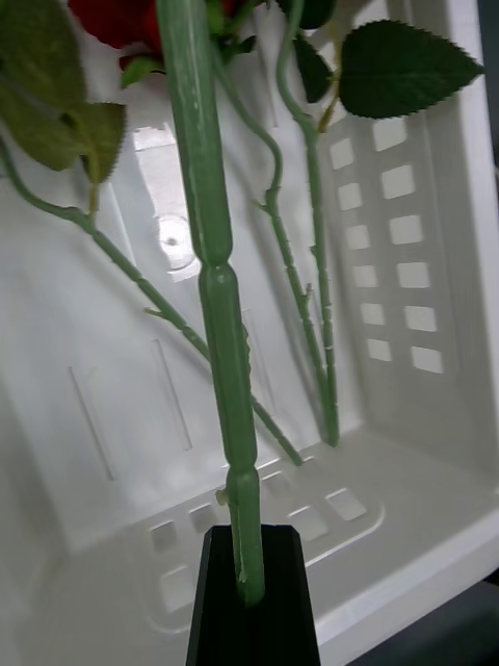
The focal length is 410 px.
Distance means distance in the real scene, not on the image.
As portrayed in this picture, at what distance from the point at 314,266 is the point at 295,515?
0.504 ft

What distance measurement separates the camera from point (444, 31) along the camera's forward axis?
0.161m

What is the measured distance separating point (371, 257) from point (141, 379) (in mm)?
156

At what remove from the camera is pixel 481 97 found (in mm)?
172

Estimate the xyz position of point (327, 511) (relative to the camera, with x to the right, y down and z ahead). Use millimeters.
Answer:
(47, 100, 230)

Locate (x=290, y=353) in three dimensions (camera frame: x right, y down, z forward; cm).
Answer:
(3.1, 1.3, 27.2)

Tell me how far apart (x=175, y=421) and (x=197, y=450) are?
24 mm

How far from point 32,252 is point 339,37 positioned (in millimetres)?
180

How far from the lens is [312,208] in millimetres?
261

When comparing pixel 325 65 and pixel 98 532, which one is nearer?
pixel 325 65

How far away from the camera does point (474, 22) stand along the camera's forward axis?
0.535ft

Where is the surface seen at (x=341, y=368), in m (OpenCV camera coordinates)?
(0.068, 0.024, 0.287)

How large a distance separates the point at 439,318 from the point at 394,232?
5.3 centimetres

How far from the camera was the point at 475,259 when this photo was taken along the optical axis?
187 mm

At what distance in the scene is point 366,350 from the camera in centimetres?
27.9

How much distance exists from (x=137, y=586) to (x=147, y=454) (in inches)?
2.73

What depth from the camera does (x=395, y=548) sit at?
0.196 meters

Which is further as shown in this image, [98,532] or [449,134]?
[98,532]

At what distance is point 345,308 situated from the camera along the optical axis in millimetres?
280

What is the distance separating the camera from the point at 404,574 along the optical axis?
18.5 cm

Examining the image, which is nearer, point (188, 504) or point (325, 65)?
point (325, 65)
